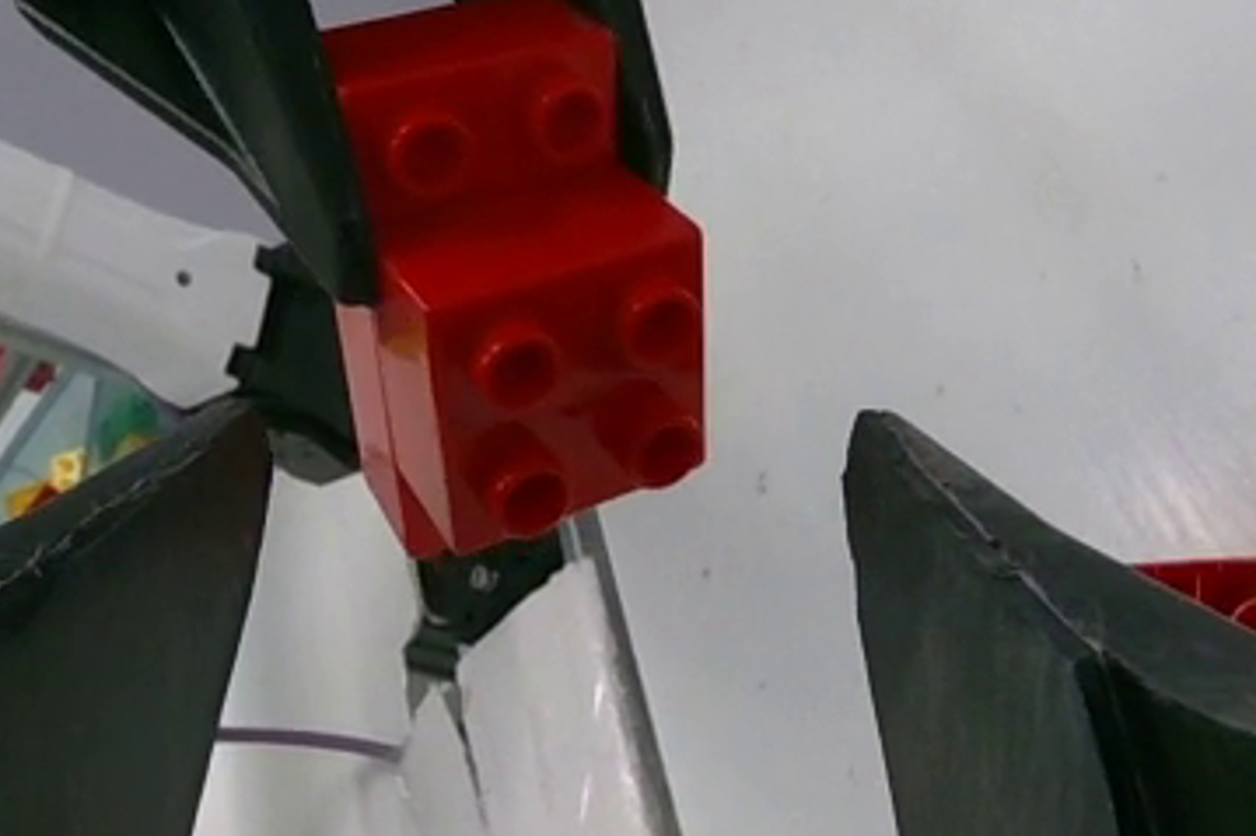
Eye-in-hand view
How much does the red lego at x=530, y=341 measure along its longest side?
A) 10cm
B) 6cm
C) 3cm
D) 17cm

B

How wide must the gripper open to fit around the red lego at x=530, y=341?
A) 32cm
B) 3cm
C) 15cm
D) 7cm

B

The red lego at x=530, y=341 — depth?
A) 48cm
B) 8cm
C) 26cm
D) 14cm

D

